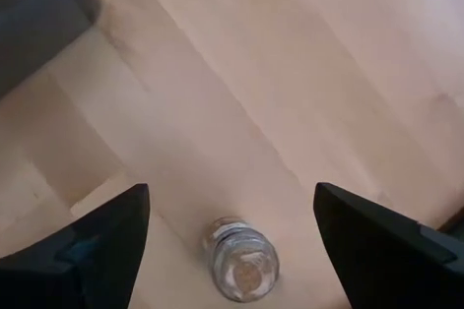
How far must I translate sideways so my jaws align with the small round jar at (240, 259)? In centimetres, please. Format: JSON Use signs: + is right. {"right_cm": 1.0}
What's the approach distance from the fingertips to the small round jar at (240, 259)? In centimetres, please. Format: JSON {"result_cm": 4.8}
